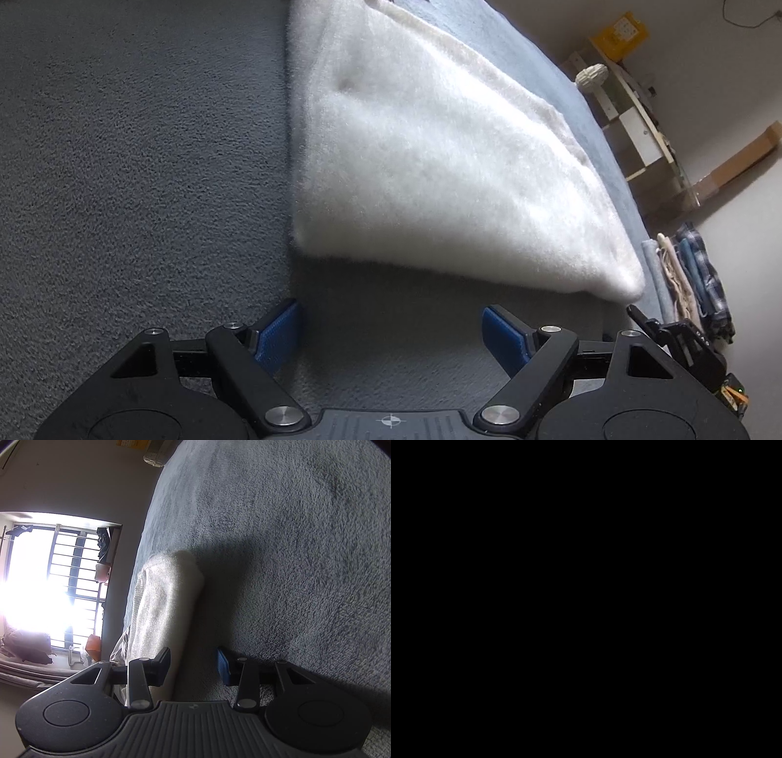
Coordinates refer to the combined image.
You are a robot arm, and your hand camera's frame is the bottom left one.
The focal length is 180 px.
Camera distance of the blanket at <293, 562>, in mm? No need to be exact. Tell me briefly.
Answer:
The blanket at <293, 562> sits about 94 mm away.
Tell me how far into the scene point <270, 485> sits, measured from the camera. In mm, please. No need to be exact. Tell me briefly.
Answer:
That's 104 mm.
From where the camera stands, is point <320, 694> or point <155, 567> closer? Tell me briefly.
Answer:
Closer: point <320, 694>
